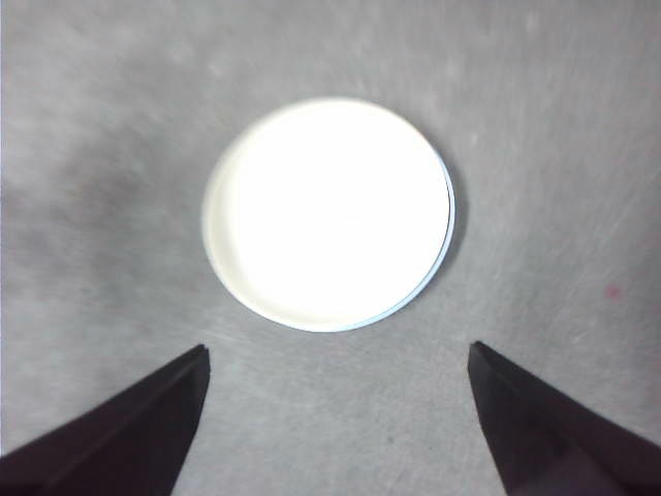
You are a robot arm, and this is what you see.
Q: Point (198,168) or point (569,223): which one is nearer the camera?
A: point (569,223)
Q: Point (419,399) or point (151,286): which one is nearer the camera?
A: point (419,399)
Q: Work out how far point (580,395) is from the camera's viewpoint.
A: 32 cm
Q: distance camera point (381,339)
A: 37 cm
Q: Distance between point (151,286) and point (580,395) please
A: 36 cm
